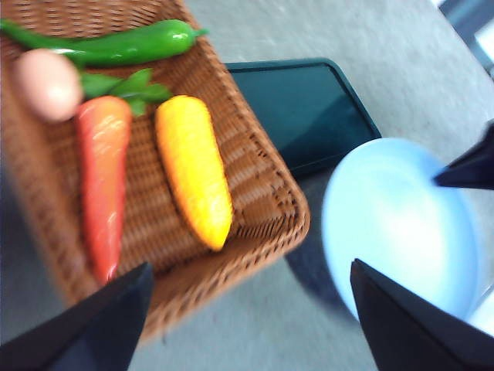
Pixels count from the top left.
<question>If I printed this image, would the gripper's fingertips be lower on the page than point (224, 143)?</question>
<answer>yes</answer>
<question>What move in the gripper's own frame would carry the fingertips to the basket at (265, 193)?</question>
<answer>1.1 cm to the right, 4.9 cm down and 19.4 cm forward</answer>
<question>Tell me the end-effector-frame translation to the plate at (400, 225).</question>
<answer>16.0 cm to the right, 10.3 cm down and 23.9 cm forward</answer>
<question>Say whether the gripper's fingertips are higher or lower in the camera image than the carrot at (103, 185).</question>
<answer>lower</answer>
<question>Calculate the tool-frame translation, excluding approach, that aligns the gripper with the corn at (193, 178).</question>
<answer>4.9 cm to the left and 2.3 cm down</answer>
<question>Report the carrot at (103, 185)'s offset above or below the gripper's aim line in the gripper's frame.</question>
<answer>2.0 cm down</answer>
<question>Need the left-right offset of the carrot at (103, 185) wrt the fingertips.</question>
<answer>11.2 cm to the left</answer>
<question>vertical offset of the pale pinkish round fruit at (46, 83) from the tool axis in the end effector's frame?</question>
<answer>5.0 cm up</answer>
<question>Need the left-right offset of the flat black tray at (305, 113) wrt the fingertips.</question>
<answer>6.9 cm to the right</answer>
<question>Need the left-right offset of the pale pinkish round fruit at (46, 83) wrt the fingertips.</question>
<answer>15.8 cm to the left</answer>
